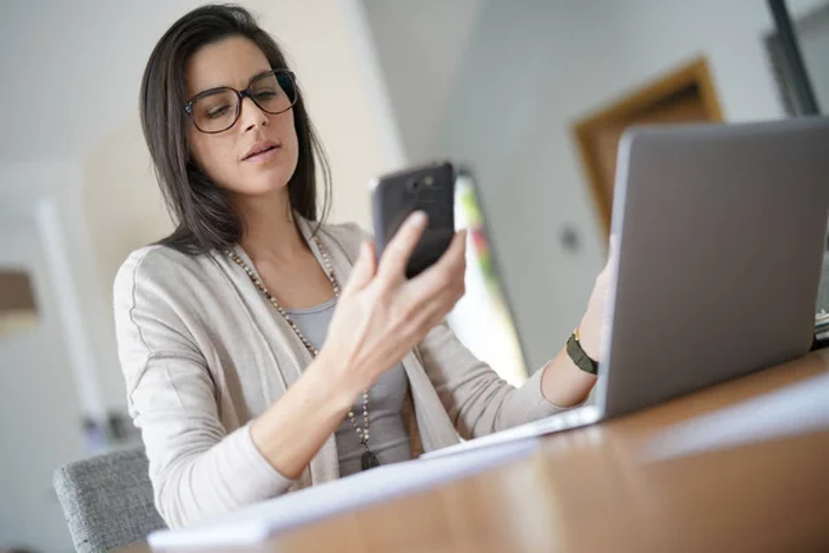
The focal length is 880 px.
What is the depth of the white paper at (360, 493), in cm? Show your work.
Opposite edges: (157, 552), (536, 444)
Real size ≈ 32.0 cm
Size in pixels = √((536 - 157)² + (552 - 444)²) = 394 px
Distance = focal length · real size / size in pixels = 880 · 32.0 / 394 = 71.5 cm
